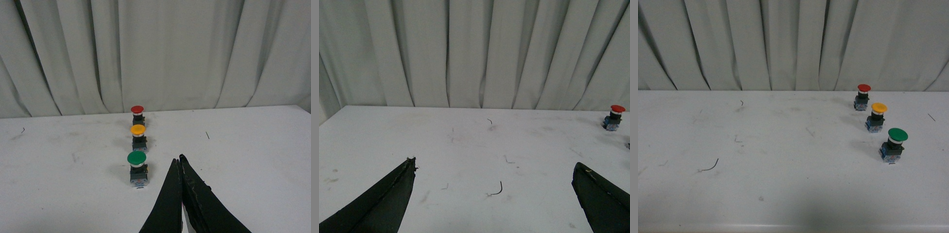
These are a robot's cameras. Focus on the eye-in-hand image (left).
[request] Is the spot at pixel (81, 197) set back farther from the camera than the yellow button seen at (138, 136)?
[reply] No
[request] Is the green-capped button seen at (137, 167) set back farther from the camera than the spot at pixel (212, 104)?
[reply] No
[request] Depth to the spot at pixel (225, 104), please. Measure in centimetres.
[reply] 70.5
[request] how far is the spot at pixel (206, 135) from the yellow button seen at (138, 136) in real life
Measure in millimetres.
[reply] 217
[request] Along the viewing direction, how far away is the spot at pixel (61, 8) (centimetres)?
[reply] 48.8
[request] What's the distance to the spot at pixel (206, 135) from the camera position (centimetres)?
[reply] 57.3
